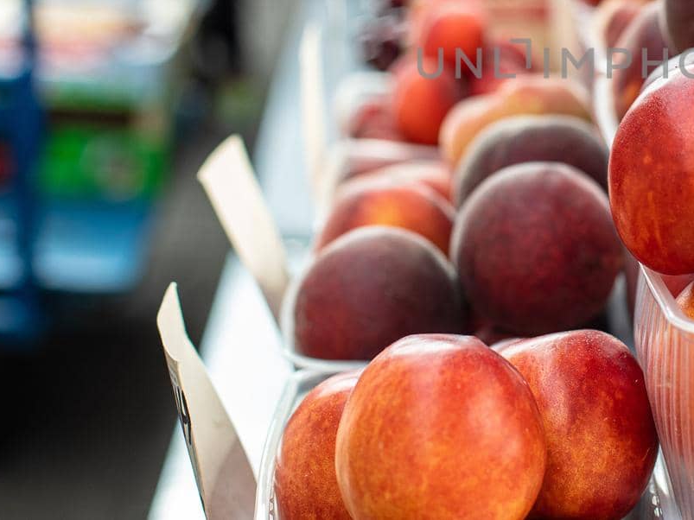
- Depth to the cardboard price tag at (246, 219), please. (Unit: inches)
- 29.8 inches
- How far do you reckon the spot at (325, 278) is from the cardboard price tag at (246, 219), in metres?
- 0.063 metres
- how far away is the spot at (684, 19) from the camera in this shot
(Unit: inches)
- 27.8 inches
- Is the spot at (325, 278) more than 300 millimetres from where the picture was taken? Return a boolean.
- true
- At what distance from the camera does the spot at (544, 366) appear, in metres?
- 0.616 metres
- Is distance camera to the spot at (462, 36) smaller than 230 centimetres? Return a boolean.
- true
